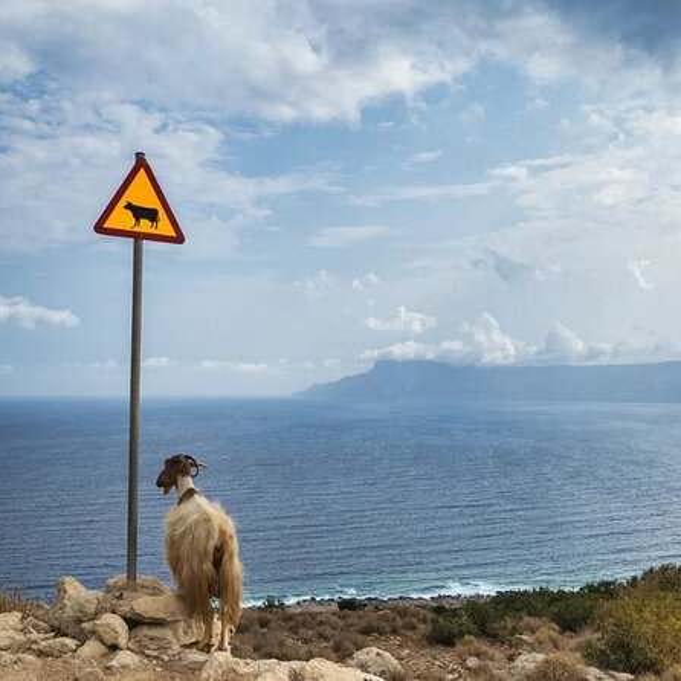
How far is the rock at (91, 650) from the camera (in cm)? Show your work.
Edge pixels: (75, 652), (107, 652)
Real size: about 32.9 cm
Apparent size = 107 - 75 = 32 px
Focal length: about 690 px
Distance from the camera = focal length * real size / apparent size = 690 * 32.9 / 32 = 709.4 cm
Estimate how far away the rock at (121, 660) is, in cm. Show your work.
Edge pixels: (106, 664), (141, 660)
Real size: about 34.5 cm
Apparent size = sqrt((141 - 106)^2 + (664 - 660)^2) = 35 px
Distance from the camera = focal length * real size / apparent size = 690 * 34.5 / 35 = 680.1 cm
